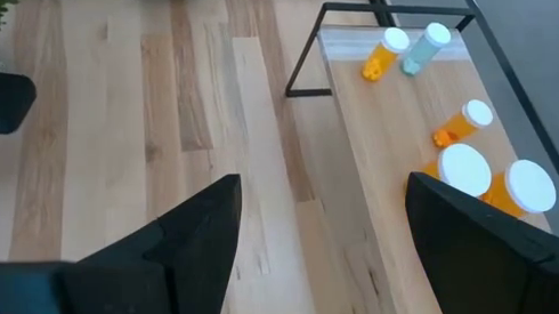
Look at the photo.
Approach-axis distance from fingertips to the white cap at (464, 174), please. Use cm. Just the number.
17.1
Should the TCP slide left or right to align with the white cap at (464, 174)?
right
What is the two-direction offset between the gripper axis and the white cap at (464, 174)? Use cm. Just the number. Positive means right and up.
[12.9, -8.5]
